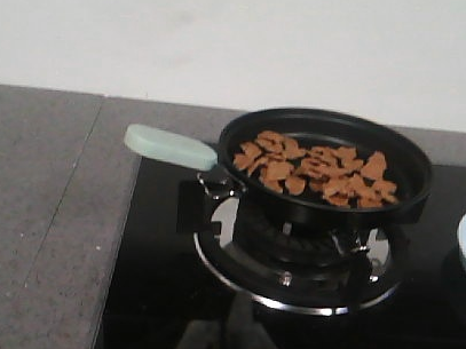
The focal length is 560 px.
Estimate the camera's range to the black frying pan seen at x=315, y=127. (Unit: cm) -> 49.7 cm
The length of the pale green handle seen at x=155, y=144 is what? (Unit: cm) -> 6.2 cm
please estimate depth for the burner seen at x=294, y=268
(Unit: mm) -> 420 mm
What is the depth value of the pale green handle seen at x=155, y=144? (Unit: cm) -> 35.1 cm
